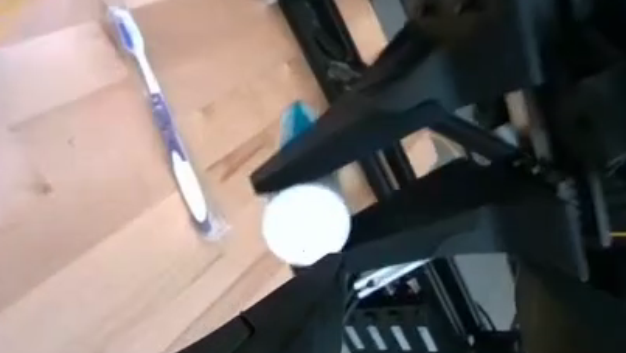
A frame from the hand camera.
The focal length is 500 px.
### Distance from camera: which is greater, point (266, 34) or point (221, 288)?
point (266, 34)

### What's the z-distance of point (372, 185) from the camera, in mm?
about 622 mm

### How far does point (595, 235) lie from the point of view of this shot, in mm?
about 142 mm

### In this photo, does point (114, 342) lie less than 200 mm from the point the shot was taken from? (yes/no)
no

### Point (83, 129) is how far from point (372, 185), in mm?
about 337 mm

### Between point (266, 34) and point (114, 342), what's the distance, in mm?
about 326 mm

